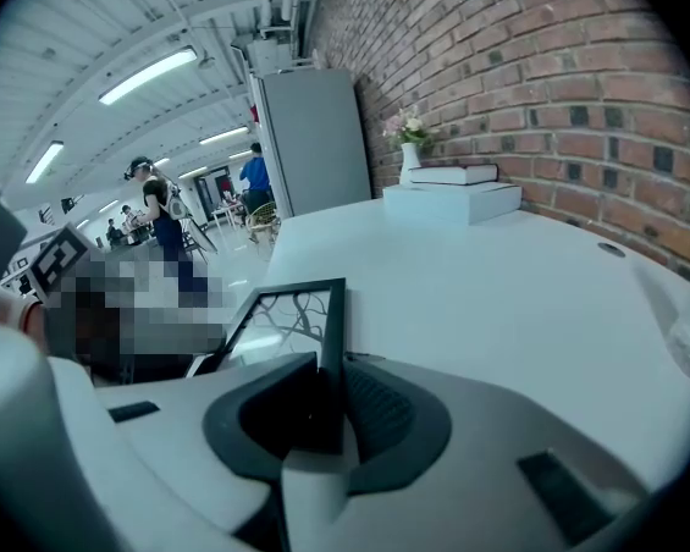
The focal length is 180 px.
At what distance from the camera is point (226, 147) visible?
2.982 meters

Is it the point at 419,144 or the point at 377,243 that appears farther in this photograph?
the point at 419,144

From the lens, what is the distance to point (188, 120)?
2.036 meters

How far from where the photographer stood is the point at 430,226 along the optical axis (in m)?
0.354

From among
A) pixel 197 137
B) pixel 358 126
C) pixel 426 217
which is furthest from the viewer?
pixel 197 137

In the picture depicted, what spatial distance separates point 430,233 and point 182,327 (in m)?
0.372

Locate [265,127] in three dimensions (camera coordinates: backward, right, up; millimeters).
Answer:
(-739, -410, 782)

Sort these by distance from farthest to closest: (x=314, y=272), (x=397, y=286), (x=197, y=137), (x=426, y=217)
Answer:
(x=197, y=137)
(x=426, y=217)
(x=314, y=272)
(x=397, y=286)

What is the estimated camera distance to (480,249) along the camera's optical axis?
239 mm

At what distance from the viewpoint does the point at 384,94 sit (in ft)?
2.147

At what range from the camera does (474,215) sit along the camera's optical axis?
31.3cm

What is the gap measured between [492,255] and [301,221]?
21.16 inches

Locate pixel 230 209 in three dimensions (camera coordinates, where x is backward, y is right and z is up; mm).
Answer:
(-3427, -2516, 1439)

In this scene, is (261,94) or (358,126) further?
(358,126)

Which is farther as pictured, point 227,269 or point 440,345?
point 227,269

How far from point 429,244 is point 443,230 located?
0.078 m

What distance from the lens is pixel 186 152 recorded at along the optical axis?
267.7 cm

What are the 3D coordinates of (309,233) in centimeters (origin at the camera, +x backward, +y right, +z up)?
(-44.9, -8.9, 10.6)

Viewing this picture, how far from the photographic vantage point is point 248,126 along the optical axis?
2.934 m

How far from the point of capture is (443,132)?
1.624 feet

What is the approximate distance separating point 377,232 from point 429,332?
0.903 feet

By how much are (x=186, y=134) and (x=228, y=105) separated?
1260mm

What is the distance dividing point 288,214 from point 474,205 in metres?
0.918
